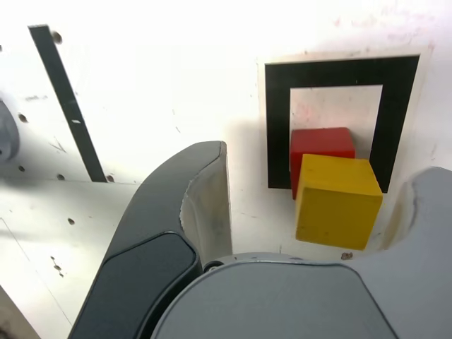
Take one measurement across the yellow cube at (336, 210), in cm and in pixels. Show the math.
True size: about 5.9 cm
Opposite edges: (330, 246), (346, 153)
Apparent size = sqrt((346 - 330)^2 + (246 - 153)^2) = 94 px
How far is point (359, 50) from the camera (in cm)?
17.8
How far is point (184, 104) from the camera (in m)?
0.226
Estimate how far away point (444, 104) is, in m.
0.183
